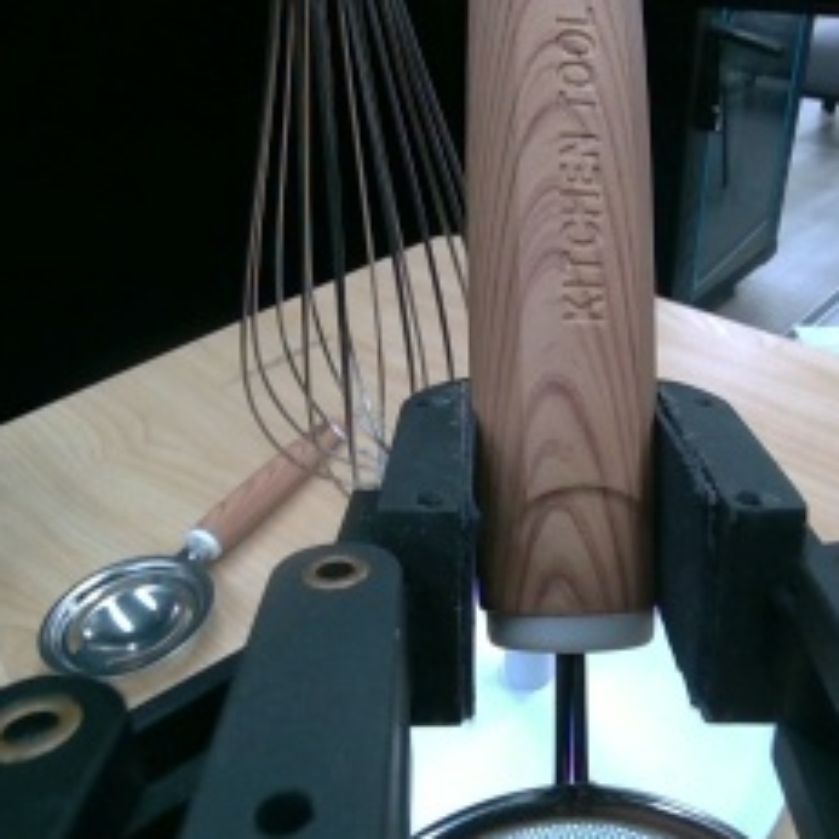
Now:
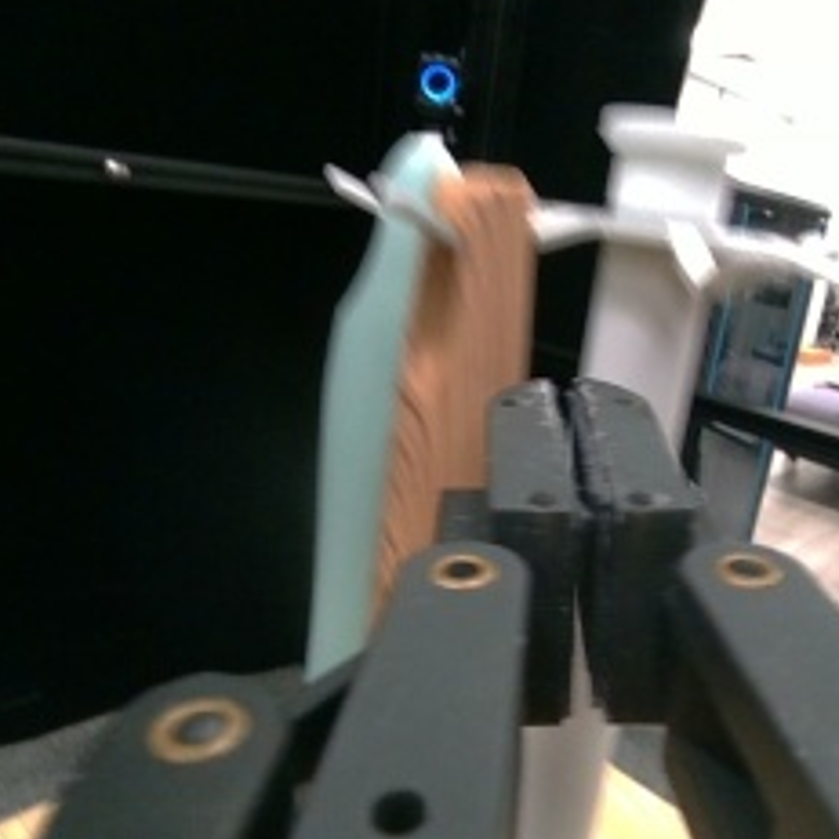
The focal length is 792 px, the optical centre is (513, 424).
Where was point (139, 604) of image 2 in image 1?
[182, 306]
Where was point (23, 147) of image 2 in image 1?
out of view
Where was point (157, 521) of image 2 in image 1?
[175, 219]
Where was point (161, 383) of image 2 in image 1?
[135, 63]
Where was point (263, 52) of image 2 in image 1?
out of view
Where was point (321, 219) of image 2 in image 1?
out of view
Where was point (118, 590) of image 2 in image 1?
[157, 293]
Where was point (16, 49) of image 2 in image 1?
out of view
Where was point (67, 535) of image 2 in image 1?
[91, 241]
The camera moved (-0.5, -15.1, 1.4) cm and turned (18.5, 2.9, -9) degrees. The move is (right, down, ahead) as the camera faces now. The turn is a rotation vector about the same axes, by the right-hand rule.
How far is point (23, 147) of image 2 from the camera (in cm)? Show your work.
In image 1: out of view, so can't triangulate
Depth by eye ≈ 89.3 cm
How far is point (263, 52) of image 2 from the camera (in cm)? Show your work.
In image 1: out of view, so can't triangulate
Depth by eye ≈ 108.5 cm
